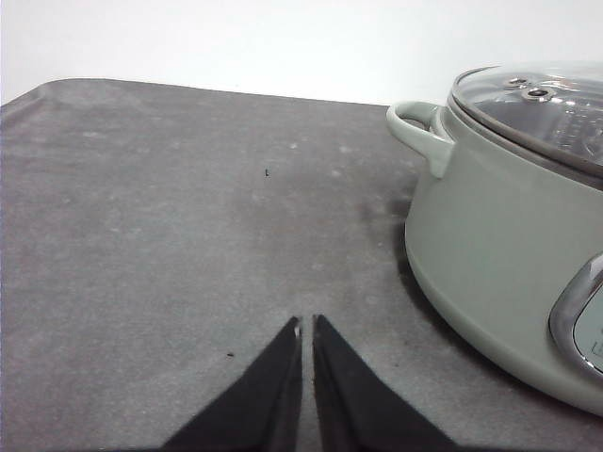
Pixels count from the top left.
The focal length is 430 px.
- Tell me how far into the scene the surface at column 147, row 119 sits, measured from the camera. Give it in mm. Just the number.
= 566
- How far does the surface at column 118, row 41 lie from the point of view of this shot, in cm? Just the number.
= 66.4
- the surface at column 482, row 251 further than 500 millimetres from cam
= No.
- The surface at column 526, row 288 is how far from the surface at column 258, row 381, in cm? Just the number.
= 17.6
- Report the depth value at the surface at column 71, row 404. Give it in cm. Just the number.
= 22.0
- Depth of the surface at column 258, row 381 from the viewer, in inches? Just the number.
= 3.6
